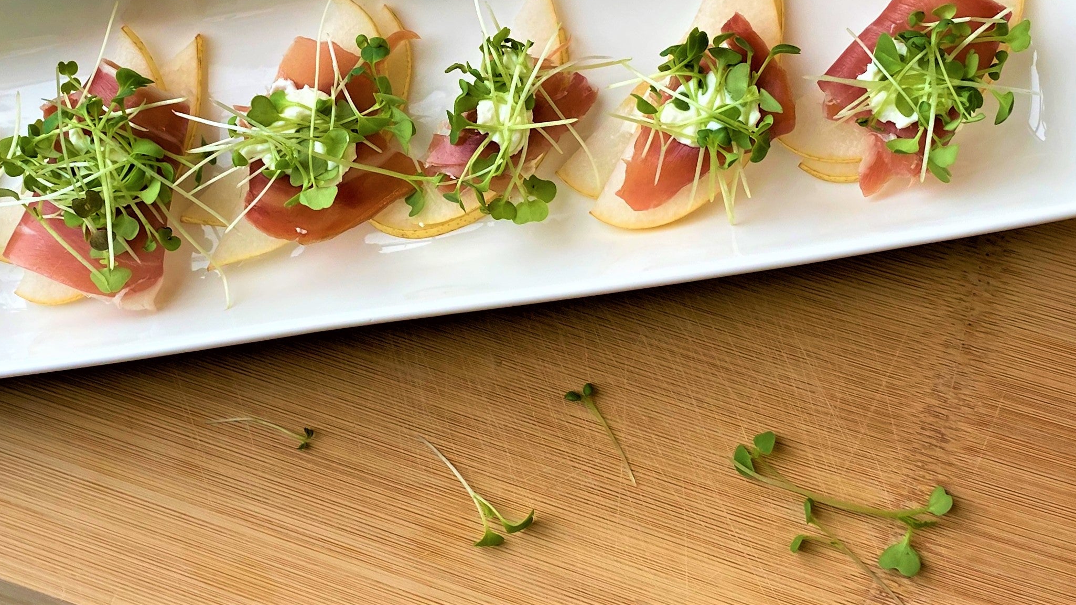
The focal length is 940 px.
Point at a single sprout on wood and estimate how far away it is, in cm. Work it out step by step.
Pixel: (905, 518)
Edges: (733, 457), (919, 554)
Apparent size = sqrt((919 - 733)^2 + (554 - 457)^2) = 210 px
True size: about 5.4 cm
Depth = focal length * true size / apparent size = 940 * 5.4 / 210 = 24.2 cm
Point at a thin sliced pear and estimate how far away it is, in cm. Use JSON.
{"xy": [709, 18], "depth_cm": 24.5}
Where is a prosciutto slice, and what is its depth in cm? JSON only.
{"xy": [861, 58], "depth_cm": 23.9}
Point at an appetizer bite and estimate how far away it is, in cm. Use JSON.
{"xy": [698, 105], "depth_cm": 22.8}
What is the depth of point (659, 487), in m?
0.25
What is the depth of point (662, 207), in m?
0.24
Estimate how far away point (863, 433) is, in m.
0.25
